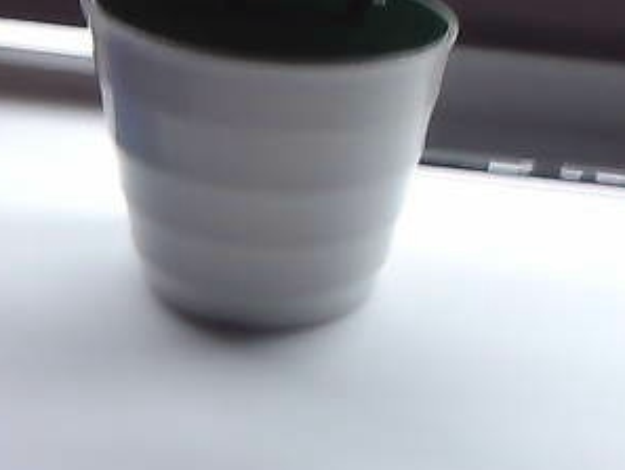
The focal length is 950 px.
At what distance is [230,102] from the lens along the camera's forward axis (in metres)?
0.356

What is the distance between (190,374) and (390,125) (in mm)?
128

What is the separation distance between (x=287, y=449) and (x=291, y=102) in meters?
0.128

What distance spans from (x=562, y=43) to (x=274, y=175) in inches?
15.32

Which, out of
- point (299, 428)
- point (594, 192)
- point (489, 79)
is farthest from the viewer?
point (489, 79)

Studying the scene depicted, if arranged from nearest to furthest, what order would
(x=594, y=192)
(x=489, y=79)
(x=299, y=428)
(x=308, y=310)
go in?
(x=299, y=428) < (x=308, y=310) < (x=594, y=192) < (x=489, y=79)

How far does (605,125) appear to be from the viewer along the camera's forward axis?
66.5 cm

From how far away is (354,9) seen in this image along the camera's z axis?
43.0cm

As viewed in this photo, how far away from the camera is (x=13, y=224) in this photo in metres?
0.496

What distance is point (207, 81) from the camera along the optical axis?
13.92 inches

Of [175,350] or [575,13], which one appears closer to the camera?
[175,350]

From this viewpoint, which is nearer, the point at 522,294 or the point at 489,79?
the point at 522,294

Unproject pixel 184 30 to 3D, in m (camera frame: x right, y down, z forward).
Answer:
(-0.056, -0.090, 0.425)

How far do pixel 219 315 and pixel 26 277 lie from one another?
0.096m

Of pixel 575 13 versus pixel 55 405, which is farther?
pixel 575 13

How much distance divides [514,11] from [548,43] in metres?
0.035

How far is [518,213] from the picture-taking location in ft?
1.795

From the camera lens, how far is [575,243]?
519mm

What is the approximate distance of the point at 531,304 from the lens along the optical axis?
18.02 inches

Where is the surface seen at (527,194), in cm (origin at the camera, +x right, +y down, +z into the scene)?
(13.1, -2.4, 57.3)

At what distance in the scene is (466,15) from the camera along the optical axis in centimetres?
68.4

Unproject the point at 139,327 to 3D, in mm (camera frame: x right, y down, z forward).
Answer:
(-74, 40, 420)

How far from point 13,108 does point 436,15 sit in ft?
1.072
